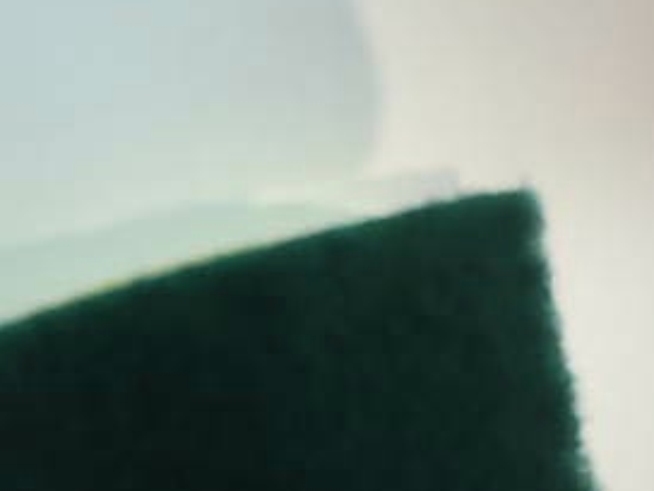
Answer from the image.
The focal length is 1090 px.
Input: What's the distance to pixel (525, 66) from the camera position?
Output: about 5.7 inches
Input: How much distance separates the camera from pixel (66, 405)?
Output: about 3.6 inches
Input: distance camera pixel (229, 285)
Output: about 3.8 inches
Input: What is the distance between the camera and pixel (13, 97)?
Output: about 4.5 inches
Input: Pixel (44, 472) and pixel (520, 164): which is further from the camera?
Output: pixel (520, 164)
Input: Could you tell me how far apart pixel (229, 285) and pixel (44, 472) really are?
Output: about 0.9 inches
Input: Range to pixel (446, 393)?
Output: about 4.0 inches
